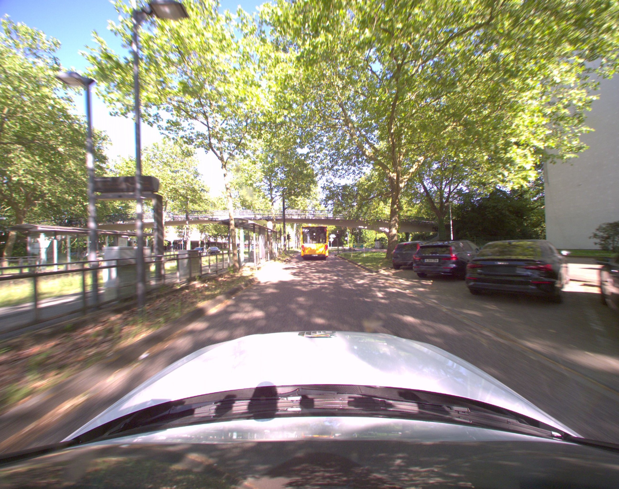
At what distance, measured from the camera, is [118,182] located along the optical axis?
6.66 m

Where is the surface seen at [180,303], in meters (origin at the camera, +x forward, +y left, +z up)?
(5.53, 3.17, -1.41)

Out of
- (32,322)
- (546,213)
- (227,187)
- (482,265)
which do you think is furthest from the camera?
(546,213)

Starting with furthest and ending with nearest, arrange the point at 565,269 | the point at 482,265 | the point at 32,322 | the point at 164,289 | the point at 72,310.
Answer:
the point at 565,269, the point at 164,289, the point at 482,265, the point at 72,310, the point at 32,322

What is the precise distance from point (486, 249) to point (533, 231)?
3121cm

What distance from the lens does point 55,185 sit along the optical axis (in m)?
19.3

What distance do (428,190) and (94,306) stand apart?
39.9 metres

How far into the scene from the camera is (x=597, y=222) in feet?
48.5

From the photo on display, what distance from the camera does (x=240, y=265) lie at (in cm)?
1294

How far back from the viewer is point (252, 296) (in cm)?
674

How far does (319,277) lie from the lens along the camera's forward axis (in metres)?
10.5

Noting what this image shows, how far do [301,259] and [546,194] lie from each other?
798 inches

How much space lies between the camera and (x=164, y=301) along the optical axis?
213 inches

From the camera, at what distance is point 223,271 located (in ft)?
33.1

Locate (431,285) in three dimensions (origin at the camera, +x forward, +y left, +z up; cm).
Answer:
(771, -393, -139)

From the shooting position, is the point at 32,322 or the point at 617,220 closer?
the point at 32,322

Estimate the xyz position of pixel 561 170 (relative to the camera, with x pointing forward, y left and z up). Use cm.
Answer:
(1657, -1774, 513)

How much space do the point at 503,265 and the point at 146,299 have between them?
8308 millimetres

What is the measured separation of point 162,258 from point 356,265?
38.3 feet

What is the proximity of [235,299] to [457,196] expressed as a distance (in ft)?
103

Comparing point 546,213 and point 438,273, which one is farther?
point 546,213

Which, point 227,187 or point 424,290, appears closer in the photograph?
point 424,290

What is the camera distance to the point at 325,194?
78.5 feet
